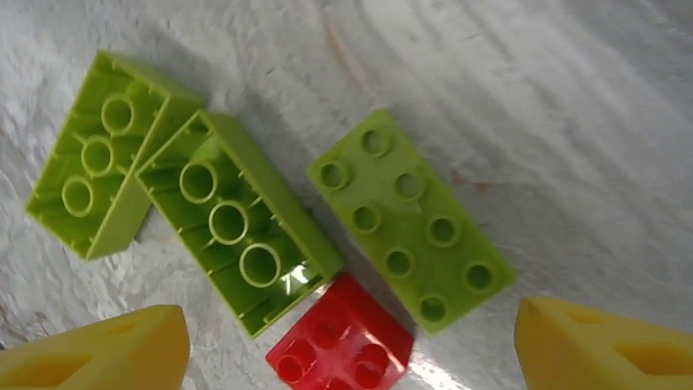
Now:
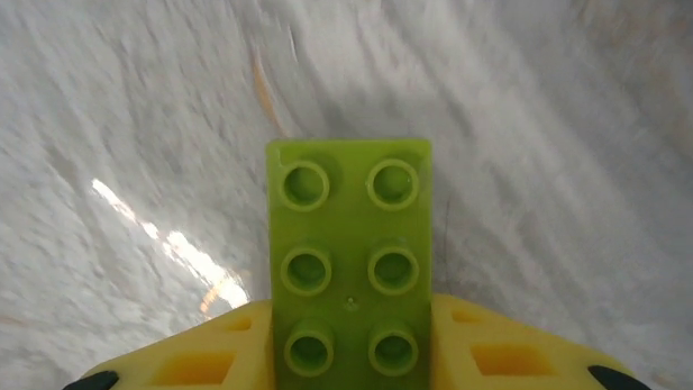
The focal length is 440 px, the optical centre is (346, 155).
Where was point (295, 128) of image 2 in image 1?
[362, 72]
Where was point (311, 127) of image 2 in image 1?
[375, 68]
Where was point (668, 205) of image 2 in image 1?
out of view
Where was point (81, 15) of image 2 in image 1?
[205, 13]
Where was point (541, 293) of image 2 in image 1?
[594, 188]
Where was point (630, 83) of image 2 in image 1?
out of view
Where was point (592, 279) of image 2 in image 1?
[643, 170]
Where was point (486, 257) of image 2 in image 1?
[536, 159]
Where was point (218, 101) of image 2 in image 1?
[303, 59]
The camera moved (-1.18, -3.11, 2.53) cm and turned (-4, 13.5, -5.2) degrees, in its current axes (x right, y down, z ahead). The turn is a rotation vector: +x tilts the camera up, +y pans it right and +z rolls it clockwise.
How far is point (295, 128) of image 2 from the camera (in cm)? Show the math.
Match in image 1: (362, 72)
Lens distortion: small
Without the rotation = (362, 72) rotated by (4, -13.5, 5.2) degrees = (266, 35)
Disparity in y = 35 - 128 = -93 px
Pixels from centre = 35 - 155 = -120 px
Depth = (focal length * move down - pixels from centre * move ahead) / disparity = (440 * (-3.11) - (-120) * 2.53) / (-93) = (-1368.4 - (-303.6)) / (-93) = -1064.8 / (-93) = 11.4 cm
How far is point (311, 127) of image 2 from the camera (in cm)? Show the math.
Match in image 1: (375, 68)
Lens distortion: small
Without the rotation = (375, 68) rotated by (4, -13.5, 5.2) degrees = (280, 33)
Disparity in y = 33 - 127 = -94 px
Pixels from centre = 33 - 155 = -122 px
Depth = (focal length * move down - pixels from centre * move ahead) / disparity = (440 * (-3.11) - (-122) * 2.53) / (-94) = (-1368.4 - (-308.66)) / (-94) = -1059.74 / (-94) = 11.3 cm
